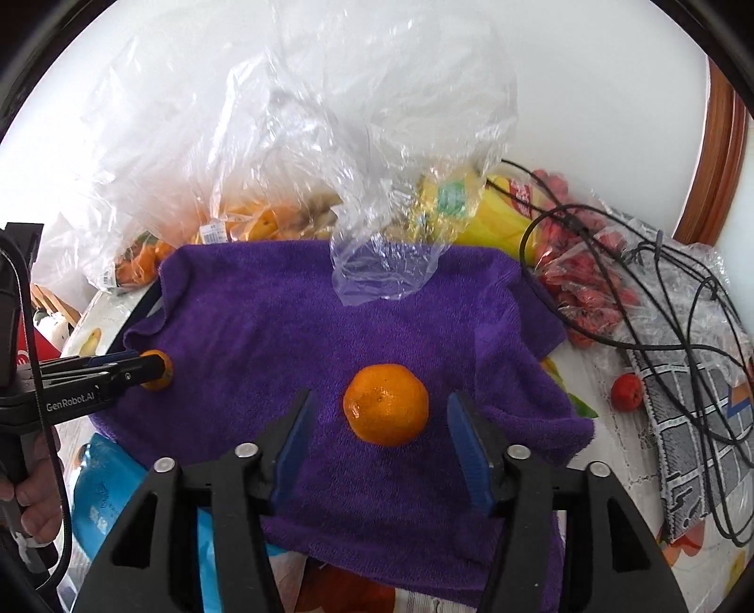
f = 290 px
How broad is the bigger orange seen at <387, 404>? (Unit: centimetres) 4.2 centimetres
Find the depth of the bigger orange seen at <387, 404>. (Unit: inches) 5.1 inches
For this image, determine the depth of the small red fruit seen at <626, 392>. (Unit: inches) 5.5 inches
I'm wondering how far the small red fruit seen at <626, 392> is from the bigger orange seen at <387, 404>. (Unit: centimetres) 16.2 centimetres
